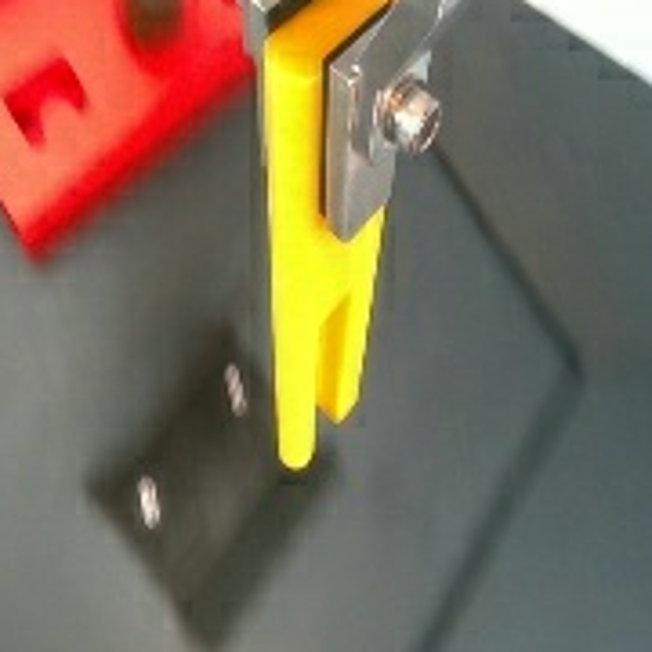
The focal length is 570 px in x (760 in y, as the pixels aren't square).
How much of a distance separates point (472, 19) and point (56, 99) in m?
0.305

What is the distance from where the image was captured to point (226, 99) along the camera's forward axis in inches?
16.31

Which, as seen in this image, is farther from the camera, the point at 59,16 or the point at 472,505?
the point at 472,505

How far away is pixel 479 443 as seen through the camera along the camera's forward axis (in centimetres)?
44.9

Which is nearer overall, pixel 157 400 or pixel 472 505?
pixel 157 400

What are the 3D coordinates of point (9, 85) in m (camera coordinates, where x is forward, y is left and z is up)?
(0.314, 0.185, 0.106)

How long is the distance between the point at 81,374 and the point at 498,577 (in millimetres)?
305

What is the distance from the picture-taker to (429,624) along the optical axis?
414 millimetres

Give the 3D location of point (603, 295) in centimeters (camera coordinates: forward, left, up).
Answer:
(46.3, -22.2, 1.9)

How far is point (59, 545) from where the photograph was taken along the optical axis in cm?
33.7

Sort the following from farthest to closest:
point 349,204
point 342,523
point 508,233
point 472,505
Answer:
point 508,233 → point 472,505 → point 342,523 → point 349,204

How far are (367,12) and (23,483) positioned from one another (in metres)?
0.312

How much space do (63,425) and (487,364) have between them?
0.315 metres

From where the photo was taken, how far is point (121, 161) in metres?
0.350

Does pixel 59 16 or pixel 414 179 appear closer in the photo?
pixel 59 16

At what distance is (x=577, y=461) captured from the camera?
44.5 cm

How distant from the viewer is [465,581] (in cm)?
42.7

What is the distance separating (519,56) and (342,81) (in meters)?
0.372

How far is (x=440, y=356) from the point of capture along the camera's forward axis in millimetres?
448

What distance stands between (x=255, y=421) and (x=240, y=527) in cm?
5.1

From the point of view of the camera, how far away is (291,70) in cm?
11.3

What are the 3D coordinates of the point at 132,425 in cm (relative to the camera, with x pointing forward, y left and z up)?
(36.1, 12.5, -4.8)

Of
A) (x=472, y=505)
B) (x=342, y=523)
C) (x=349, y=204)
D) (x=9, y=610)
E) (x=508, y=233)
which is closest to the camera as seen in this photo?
(x=349, y=204)
